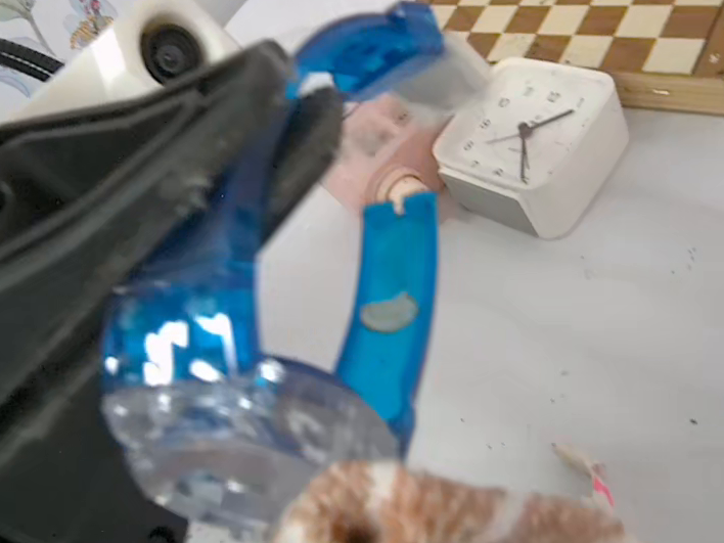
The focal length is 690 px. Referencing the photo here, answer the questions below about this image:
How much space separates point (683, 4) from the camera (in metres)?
0.39

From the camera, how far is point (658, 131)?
1.271 feet

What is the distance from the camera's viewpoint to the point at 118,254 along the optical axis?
3.56 inches

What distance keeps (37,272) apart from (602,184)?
1.123ft

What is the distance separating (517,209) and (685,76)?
0.11m

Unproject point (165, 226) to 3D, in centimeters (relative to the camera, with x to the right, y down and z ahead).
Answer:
(-2.6, -0.6, 9.0)

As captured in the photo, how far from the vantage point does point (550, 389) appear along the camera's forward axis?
33.6 centimetres

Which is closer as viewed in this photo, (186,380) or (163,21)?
(186,380)

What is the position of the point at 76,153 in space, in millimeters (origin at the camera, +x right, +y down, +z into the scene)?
(-49, -19, 115)

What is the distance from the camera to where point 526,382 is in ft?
1.13

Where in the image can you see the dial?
(235, 458)

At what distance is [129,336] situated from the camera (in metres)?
0.09

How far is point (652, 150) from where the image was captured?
38.1cm

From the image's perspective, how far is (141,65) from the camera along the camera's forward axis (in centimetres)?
17.1

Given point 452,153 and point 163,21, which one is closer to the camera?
point 163,21

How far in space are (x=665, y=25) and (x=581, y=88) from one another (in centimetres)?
6.5

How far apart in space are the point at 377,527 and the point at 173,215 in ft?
0.14

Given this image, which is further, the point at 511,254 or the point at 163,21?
the point at 511,254
